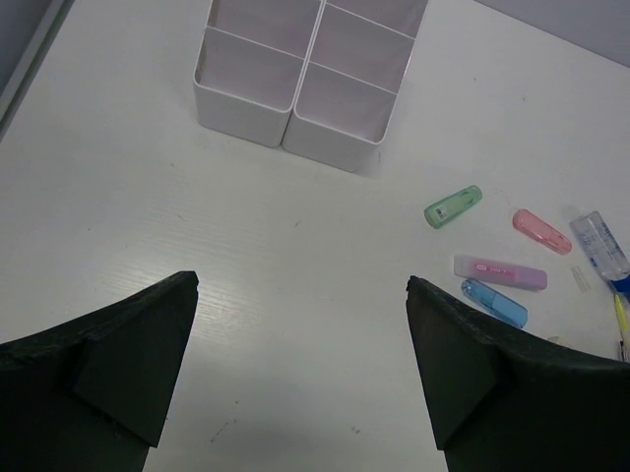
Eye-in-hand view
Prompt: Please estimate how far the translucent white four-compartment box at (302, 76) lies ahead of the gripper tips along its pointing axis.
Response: ~0.26 m

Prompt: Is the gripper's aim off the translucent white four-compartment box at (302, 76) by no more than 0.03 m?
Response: nope

